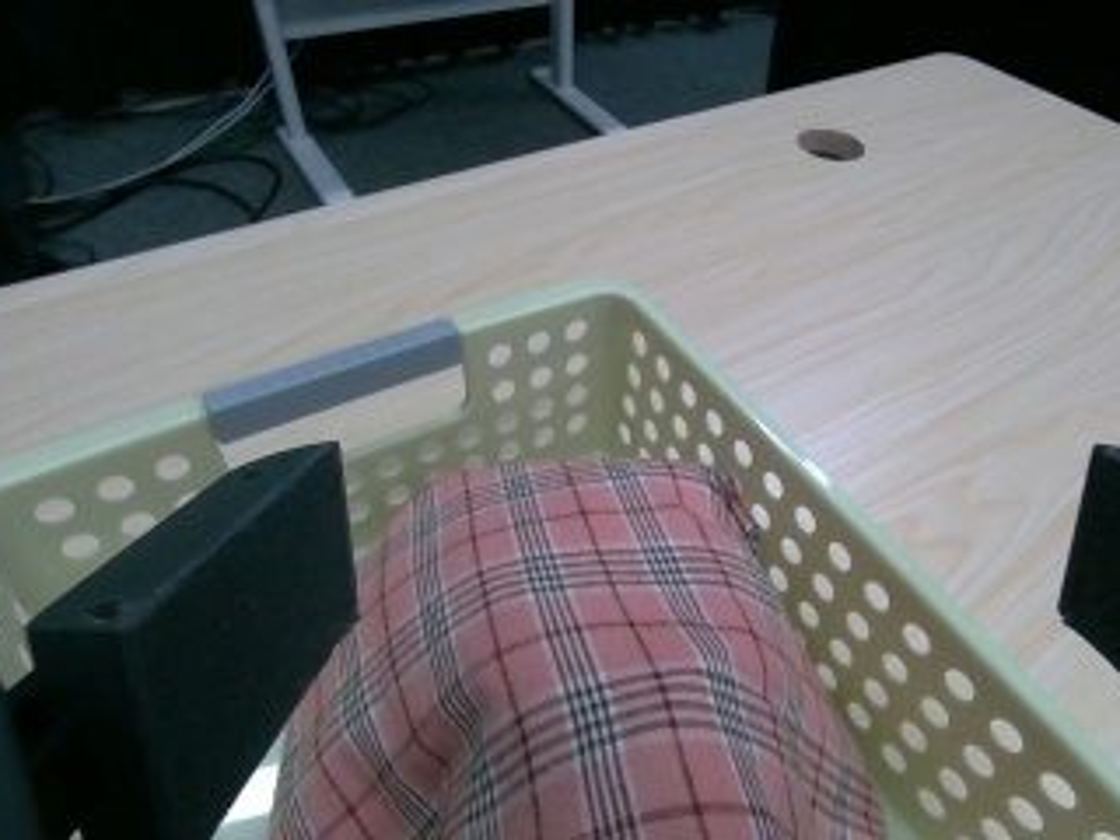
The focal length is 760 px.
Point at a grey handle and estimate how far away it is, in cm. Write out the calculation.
Position in the image: (302, 390)
Edge pixels: (213, 418), (460, 340)
Size in pixels = √((460 − 213)² + (418 − 340)²) = 259 px
True size ≈ 7.7 cm
Depth = focal length × true size / size in pixels = 760 × 7.7 / 259 = 22.6 cm
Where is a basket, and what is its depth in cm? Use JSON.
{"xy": [593, 383], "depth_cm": 29.8}
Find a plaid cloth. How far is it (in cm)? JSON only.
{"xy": [565, 691], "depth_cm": 16.7}
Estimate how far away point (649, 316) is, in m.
0.27
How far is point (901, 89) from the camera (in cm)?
63.4
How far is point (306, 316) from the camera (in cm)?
38.4
